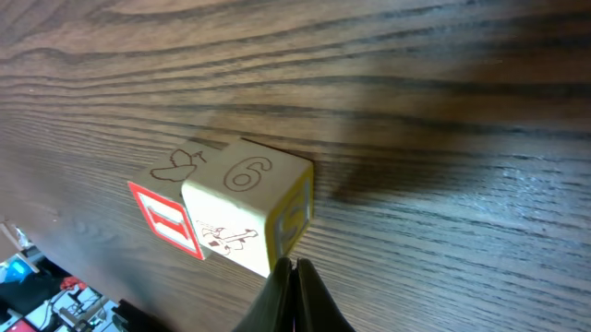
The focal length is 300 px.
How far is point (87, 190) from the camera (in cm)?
24.3
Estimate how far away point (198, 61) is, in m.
0.099
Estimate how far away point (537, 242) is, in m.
0.075
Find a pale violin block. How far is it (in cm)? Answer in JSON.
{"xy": [247, 194], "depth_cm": 8.7}
